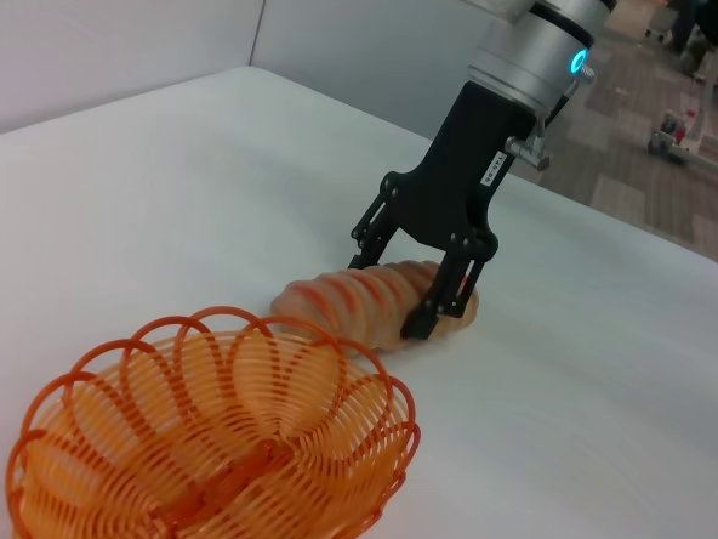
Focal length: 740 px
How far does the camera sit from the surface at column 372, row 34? 82.2 cm
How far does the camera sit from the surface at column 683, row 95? 486.5 cm
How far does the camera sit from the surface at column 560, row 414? 44.9 cm
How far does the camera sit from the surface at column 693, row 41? 518.8 cm
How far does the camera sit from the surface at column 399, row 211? 43.7 cm
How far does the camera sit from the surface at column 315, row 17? 82.3 cm
